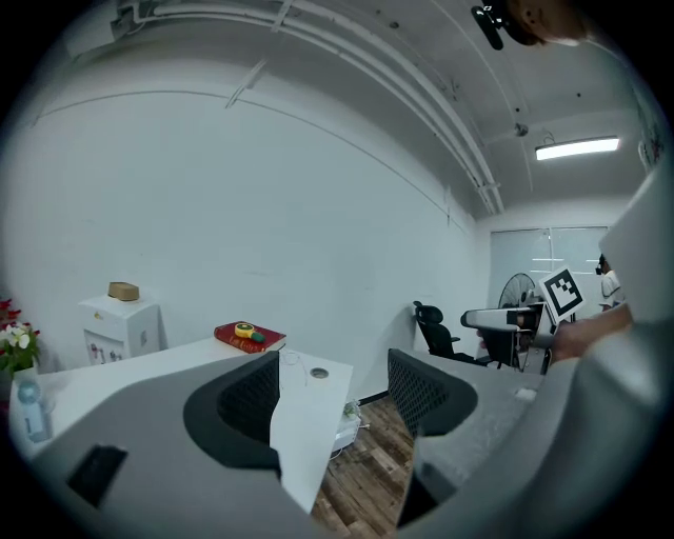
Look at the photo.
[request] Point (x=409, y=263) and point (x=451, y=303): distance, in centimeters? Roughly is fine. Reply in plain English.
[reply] The actual distance between point (x=409, y=263) and point (x=451, y=303) is close to 119 cm.
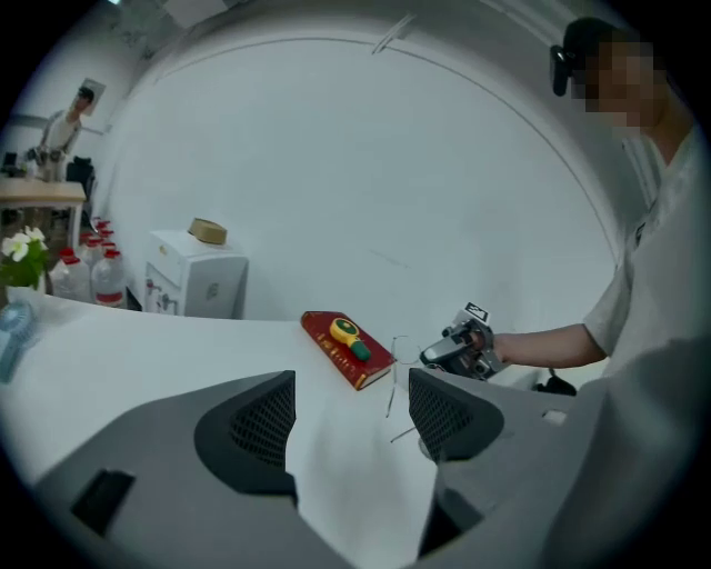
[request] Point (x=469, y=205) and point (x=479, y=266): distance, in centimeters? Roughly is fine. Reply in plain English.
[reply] The actual distance between point (x=469, y=205) and point (x=479, y=266) is close to 26 cm.
